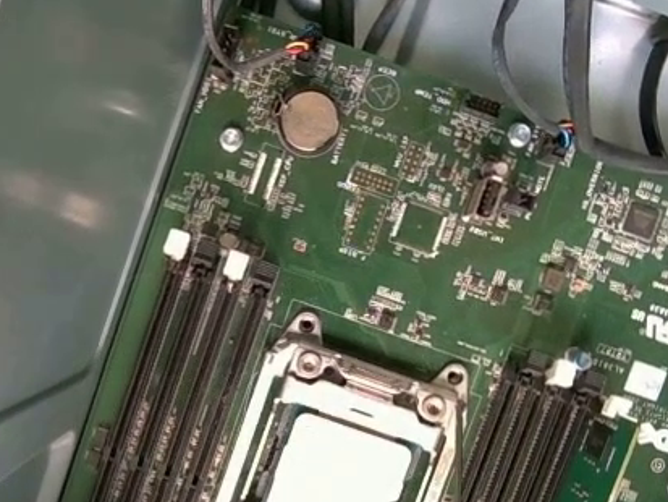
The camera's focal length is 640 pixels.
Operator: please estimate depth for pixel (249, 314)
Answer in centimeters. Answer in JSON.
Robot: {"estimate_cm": 22.1}
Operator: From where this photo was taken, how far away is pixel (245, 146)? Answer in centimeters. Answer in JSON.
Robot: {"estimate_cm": 22.6}
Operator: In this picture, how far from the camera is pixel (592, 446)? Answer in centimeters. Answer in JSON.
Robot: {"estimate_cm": 21.4}
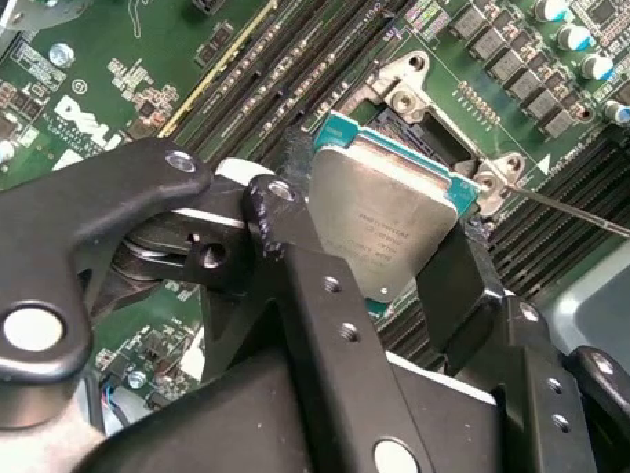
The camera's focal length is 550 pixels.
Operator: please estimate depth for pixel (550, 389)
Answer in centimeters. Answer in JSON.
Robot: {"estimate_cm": 9.1}
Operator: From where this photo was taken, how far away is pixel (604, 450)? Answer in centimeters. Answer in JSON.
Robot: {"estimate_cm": 10.0}
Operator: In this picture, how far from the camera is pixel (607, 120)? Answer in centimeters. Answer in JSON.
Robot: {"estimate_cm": 20.2}
